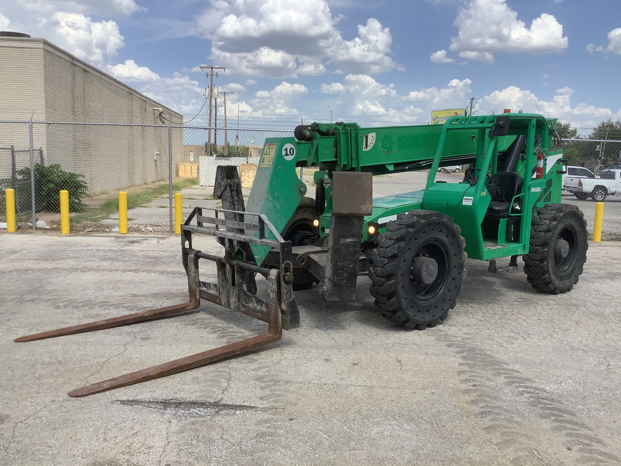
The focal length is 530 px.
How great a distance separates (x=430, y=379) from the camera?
451 centimetres

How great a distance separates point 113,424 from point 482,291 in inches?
220

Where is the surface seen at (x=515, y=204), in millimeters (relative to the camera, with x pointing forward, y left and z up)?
(6867, -2675, 378)

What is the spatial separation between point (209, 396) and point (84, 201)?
1781 cm

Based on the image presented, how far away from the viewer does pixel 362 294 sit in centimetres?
734

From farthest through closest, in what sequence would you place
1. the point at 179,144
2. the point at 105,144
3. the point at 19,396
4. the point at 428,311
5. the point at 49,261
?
1. the point at 179,144
2. the point at 105,144
3. the point at 49,261
4. the point at 428,311
5. the point at 19,396

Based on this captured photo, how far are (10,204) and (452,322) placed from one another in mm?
10552

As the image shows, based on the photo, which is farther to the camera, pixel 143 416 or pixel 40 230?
pixel 40 230

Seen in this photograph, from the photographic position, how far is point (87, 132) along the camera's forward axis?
22.5 m

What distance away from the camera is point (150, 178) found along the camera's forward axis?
3484cm

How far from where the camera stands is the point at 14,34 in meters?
19.4

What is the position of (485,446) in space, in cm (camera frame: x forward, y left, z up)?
(348, -116, -141)

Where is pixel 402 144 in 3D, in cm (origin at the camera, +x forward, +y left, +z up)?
(670, -117, 112)

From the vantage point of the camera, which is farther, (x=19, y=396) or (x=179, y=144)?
(x=179, y=144)

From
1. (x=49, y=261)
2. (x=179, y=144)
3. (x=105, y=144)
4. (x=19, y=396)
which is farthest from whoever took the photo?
(x=179, y=144)

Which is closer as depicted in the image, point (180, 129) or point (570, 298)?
point (570, 298)

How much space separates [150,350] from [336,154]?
2.93 meters

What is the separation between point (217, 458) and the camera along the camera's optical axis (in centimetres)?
329

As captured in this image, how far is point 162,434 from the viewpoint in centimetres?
353

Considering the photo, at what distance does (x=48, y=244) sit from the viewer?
10.7 metres

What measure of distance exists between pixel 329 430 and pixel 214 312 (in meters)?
2.98

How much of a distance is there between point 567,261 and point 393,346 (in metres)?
3.80

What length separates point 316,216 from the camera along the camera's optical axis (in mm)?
6840
